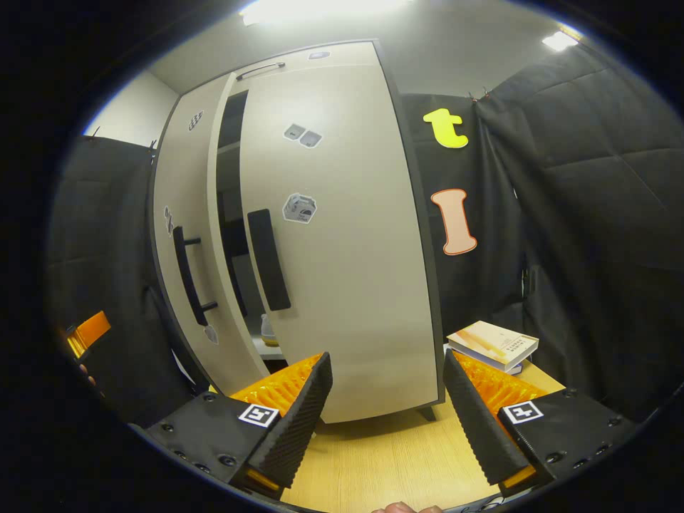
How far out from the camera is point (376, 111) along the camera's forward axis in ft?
0.907

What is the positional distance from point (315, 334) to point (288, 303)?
2.84 inches

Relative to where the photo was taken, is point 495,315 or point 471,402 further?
point 495,315

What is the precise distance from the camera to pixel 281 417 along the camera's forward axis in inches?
2.72

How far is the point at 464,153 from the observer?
82.3 centimetres

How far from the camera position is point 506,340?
0.497 meters

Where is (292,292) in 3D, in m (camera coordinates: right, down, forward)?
(-0.063, 0.050, 0.276)

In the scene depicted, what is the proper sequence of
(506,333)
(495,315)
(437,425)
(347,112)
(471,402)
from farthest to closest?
(495,315) > (506,333) > (437,425) > (347,112) > (471,402)

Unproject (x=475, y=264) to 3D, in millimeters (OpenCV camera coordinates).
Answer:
(554, 37, 828)

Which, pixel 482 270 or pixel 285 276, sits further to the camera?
pixel 482 270

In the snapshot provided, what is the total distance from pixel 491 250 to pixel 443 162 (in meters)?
0.489

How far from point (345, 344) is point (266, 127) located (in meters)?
0.356

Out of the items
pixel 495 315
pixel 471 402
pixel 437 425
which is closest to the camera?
pixel 471 402

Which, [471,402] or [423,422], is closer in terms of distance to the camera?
[471,402]

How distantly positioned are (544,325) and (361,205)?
951mm

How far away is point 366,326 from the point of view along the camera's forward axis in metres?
0.299

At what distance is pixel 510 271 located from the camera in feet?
2.533

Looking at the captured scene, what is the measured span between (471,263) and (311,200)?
0.805m

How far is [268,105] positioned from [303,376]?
36.0 centimetres

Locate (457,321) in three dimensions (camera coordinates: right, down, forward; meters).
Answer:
(0.480, 0.317, 0.830)

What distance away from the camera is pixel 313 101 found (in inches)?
10.12

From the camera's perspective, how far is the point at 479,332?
60.2 cm

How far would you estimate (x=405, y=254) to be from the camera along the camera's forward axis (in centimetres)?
30.2
